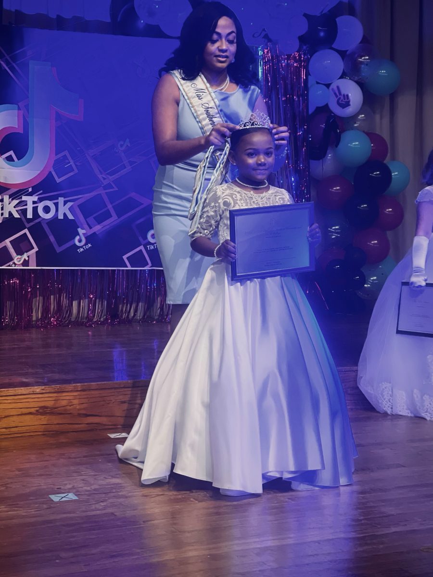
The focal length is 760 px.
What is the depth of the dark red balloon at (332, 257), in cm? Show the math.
Edge pixels: (317, 266), (343, 249)
Physical size ≈ 26.2 cm
Size in pixels = √((343 - 317)² + (266 - 249)²) = 31 px
Distance from the camera = focal length · physical size / size in pixels = 760 · 26.2 / 31 = 642.3 cm
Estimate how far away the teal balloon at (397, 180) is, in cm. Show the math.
Edge pixels: (396, 160), (396, 195)
Physical size ≈ 30.7 cm
Size in pixels = 195 - 160 = 35 px
Distance from the camera = focal length · physical size / size in pixels = 760 · 30.7 / 35 = 666.6 cm
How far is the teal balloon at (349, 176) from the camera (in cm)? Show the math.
Edge pixels: (356, 167), (352, 183)
Physical size ≈ 14.5 cm
Size in pixels = √((356 - 352)² + (183 - 167)²) = 16 px
Distance from the camera = focal length · physical size / size in pixels = 760 · 14.5 / 16 = 688.8 cm
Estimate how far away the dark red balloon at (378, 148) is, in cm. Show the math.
Edge pixels: (376, 133), (379, 161)
Physical size ≈ 25.1 cm
Size in pixels = √((379 - 376)² + (161 - 133)²) = 28 px
Distance from the camera = focal length · physical size / size in pixels = 760 · 25.1 / 28 = 681.3 cm
